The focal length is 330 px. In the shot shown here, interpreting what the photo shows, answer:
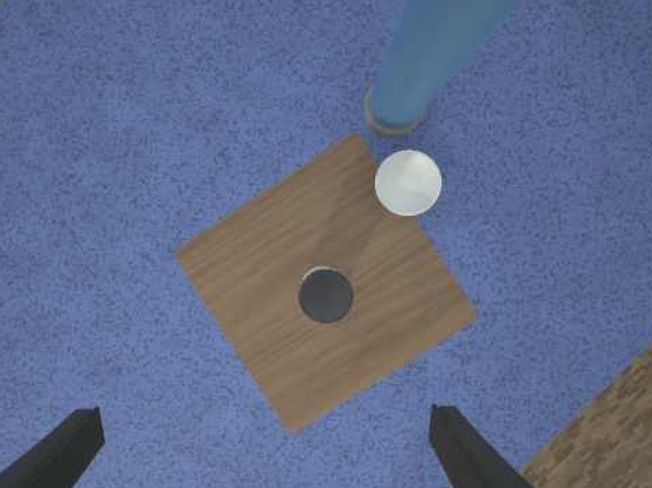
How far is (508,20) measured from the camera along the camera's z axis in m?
0.55

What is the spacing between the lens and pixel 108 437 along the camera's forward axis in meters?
0.48

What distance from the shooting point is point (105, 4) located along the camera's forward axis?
0.51 metres

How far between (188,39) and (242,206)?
27.7cm

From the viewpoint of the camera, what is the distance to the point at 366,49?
53.4 cm

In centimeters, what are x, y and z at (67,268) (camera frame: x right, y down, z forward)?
(-42.4, 4.2, 48.7)

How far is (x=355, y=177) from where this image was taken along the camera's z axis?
0.52 meters

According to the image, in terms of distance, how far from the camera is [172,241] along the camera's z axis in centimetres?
50.0

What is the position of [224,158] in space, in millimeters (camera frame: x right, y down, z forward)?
(-165, -132, 512)

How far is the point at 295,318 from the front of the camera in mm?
505

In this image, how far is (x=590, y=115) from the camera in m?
0.55

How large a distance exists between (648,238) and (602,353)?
183 millimetres
